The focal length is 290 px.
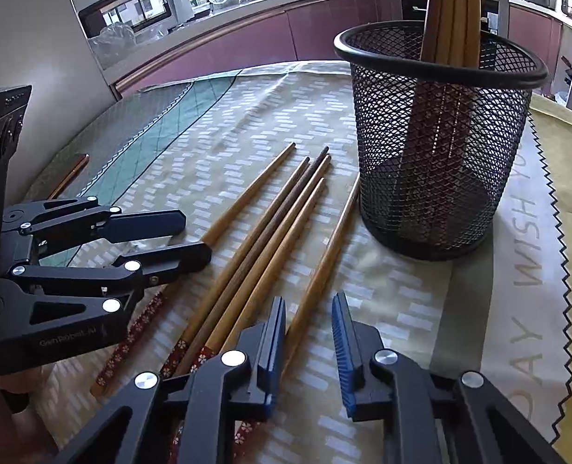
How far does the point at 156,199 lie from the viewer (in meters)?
0.22

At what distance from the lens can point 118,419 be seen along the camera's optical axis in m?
0.05

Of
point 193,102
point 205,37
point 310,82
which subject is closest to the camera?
point 310,82

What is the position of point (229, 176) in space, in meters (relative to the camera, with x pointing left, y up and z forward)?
(0.043, 0.042, 0.213)

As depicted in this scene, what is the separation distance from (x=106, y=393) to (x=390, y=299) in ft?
0.54

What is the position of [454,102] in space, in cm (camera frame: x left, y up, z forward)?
(-5.1, 4.0, 7.0)

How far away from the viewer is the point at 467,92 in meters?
0.07

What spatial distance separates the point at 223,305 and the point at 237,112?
21.6 centimetres

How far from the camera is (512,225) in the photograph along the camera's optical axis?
12.6 centimetres

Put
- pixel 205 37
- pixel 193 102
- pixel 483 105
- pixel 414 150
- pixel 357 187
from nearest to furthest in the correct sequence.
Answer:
pixel 483 105 → pixel 414 150 → pixel 357 187 → pixel 193 102 → pixel 205 37

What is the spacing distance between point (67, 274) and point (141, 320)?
57mm

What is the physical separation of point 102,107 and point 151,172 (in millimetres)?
369

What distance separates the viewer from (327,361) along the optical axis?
0.11m

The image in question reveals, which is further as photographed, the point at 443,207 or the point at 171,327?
the point at 171,327

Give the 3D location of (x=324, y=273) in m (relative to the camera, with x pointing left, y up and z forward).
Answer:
(-0.019, -0.020, 0.139)

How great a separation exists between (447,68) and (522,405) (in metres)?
0.13

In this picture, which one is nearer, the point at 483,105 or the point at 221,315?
the point at 483,105

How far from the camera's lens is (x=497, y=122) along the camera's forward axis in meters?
0.07

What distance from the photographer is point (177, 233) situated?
18.4 centimetres

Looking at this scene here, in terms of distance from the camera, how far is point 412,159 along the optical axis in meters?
0.10

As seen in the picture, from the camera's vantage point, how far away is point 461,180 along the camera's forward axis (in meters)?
0.09

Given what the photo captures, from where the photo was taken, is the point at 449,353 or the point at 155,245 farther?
the point at 155,245

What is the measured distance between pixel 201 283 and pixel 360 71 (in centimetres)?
13.2
